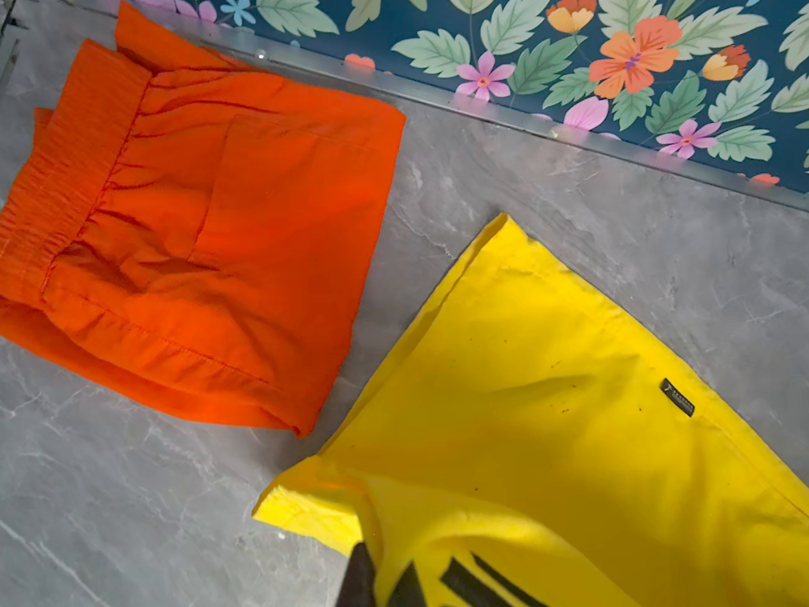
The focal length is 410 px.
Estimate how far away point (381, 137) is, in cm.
38.0
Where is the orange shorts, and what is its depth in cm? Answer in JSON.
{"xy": [186, 234], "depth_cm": 34.3}
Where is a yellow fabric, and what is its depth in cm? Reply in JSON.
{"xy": [513, 449], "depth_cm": 36.3}
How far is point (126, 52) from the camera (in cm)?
34.3
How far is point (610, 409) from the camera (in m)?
0.391
